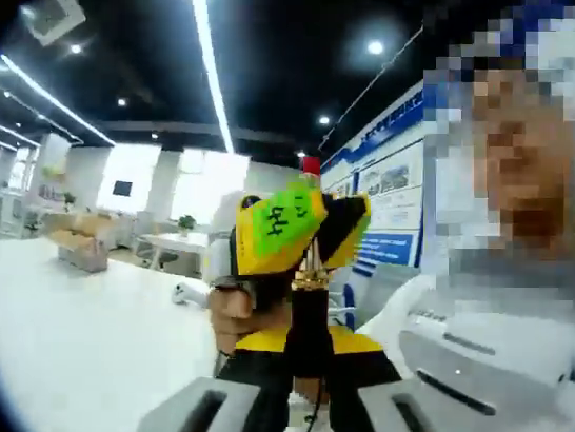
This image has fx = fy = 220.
**Need depth of the spot at pixel (357, 163) from the camera. A rough figure will do. Tell me briefly.**
Roughly 3.0 meters.

**In terms of depth, which comes first from the camera: the spot at pixel (300, 131) or the spot at pixel (244, 80)? Answer in a sentence.**
The nearer one is the spot at pixel (244, 80).

**Say which is more distant from the camera: the spot at pixel (294, 161) or the spot at pixel (169, 104). Answer in a sentence.**
The farther one is the spot at pixel (294, 161).

**If I drew a straight line from the spot at pixel (279, 52) to the spot at pixel (357, 163), how long would it be? A rough figure will do. Tell me briefly.**
Estimated: 1.9 meters.

**What's the range from the camera to the spot at pixel (405, 61)? A rough figure will do. Tell me briefly.**
Roughly 1.7 meters.

